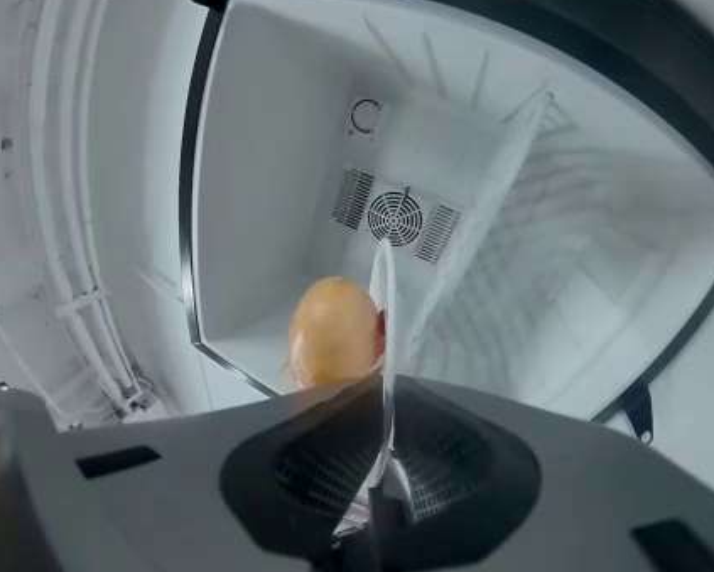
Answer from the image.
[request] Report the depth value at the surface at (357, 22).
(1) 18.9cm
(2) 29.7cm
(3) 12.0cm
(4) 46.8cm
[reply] 3
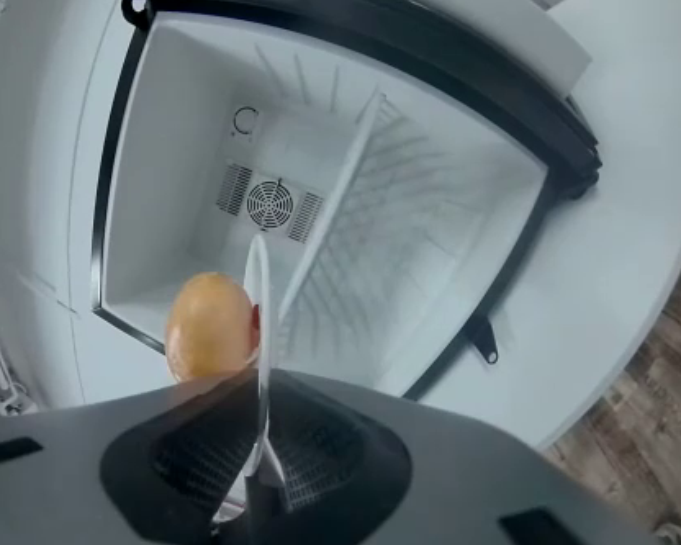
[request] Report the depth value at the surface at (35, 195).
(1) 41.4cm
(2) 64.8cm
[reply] 2
